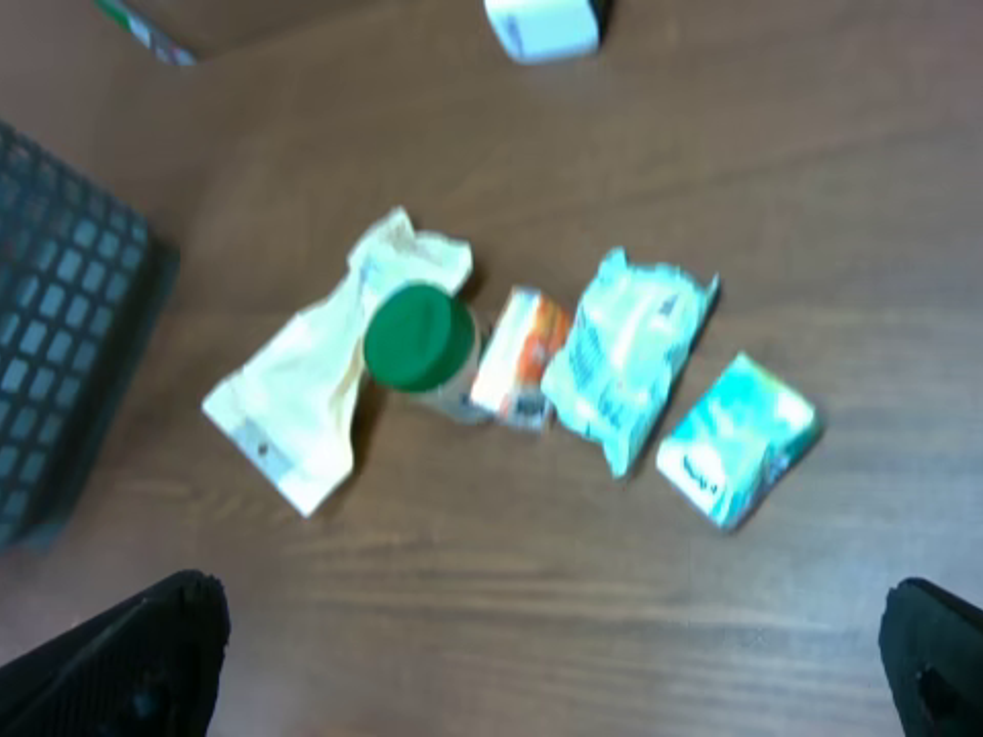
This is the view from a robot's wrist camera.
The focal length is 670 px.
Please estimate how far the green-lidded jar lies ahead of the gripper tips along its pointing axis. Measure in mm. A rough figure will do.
285 mm
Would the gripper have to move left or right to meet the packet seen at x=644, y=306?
Right
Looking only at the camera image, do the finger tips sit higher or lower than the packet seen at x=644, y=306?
Lower
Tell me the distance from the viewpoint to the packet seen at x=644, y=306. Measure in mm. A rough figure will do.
399 mm
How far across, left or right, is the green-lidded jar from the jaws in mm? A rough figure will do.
Left by 85 mm
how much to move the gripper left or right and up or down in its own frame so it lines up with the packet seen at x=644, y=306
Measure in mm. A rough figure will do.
Right by 44 mm; down by 62 mm
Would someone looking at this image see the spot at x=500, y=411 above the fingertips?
Yes
